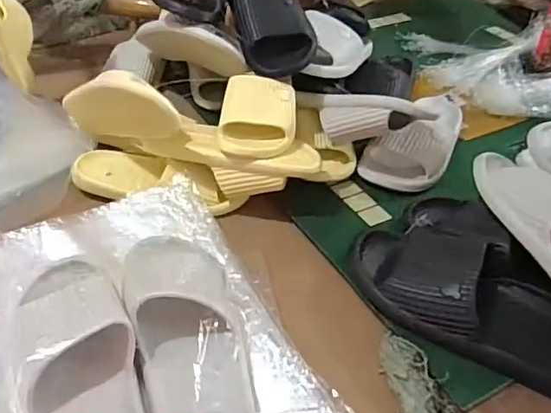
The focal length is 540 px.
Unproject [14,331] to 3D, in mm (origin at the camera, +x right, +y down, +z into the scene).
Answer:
(-258, 121, 531)

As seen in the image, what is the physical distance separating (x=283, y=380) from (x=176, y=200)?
26.8cm

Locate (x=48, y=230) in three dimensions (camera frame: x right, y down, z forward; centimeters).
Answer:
(-27.7, 2.9, 64.3)

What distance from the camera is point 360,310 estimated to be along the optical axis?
25.82 inches

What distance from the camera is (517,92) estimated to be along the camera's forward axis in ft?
3.077

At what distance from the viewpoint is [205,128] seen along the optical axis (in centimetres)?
73.0

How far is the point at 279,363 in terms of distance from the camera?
0.554m

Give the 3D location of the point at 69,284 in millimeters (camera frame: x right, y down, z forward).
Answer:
(-215, 80, 560)

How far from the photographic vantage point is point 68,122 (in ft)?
2.741

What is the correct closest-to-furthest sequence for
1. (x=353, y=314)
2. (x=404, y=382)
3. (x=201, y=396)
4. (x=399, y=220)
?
(x=201, y=396), (x=404, y=382), (x=353, y=314), (x=399, y=220)

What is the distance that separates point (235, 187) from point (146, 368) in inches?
10.69

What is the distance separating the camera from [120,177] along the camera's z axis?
0.764 metres

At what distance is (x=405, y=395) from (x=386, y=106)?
0.350 meters

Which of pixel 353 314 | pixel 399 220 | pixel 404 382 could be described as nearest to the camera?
pixel 404 382

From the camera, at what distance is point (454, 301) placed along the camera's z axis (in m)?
0.594

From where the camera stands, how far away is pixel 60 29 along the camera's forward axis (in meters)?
1.109

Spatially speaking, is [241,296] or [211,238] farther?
[211,238]

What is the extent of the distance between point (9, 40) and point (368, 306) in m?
0.614

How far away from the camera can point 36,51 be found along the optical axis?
1063 mm

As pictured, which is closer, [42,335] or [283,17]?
[42,335]

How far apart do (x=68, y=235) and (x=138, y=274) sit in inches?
4.81

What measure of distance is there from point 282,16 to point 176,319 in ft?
1.457

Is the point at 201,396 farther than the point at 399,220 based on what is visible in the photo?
No
